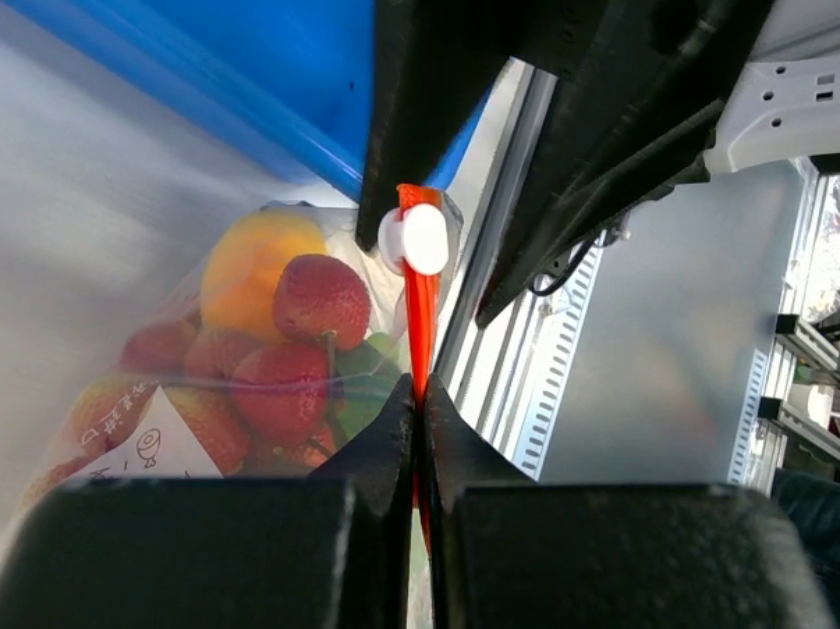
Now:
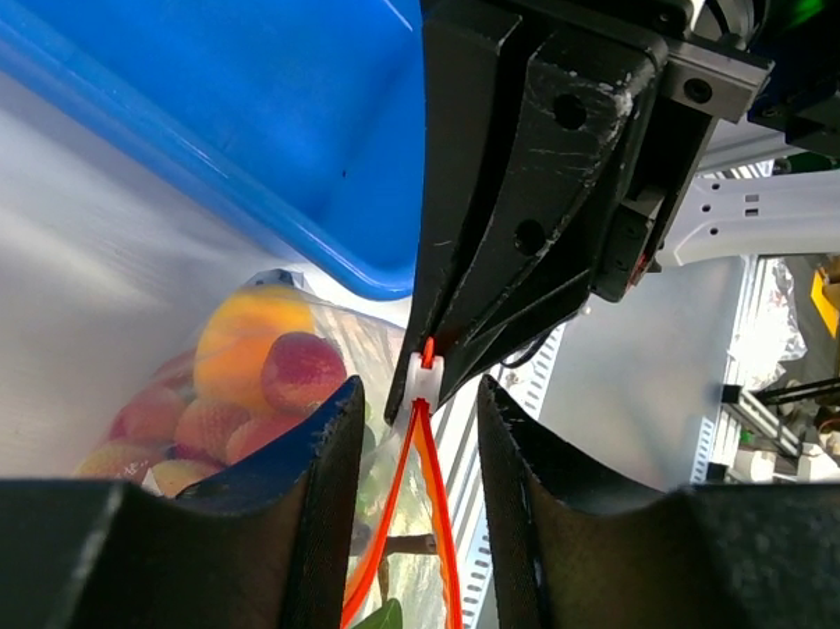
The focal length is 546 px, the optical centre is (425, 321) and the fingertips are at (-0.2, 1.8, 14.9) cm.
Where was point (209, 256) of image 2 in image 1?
[210, 184]
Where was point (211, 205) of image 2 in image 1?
[207, 125]
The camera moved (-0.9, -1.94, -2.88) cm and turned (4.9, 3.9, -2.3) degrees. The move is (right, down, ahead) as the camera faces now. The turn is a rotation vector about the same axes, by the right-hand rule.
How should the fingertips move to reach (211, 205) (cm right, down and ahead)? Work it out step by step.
Match in image 1: (207, 125)
Lens distortion: small
Without the rotation = (207, 125) rotated by (-4.9, -3.9, 2.3) degrees = (177, 162)
Disparity in y = 162 - 205 = -43 px
Pixels from centre = 162 - 321 = -159 px
Depth = (focal length * move down - pixels from centre * move ahead) / disparity = (546 * (-1.94) - (-159) * (-2.88)) / (-43) = (-1059.24 - 457.92) / (-43) = -1517.16 / (-43) = 35.3 cm
Right of the camera: about -14.0 cm
Down from the camera: about -7.6 cm
Offset = (right, down, depth) - fingertips = (-14.0, -7.6, 35.3) - (-0.2, 1.8, 14.9) = (-13.8, -9.4, 20.4) cm
Would the fingertips close on that exact spot? no
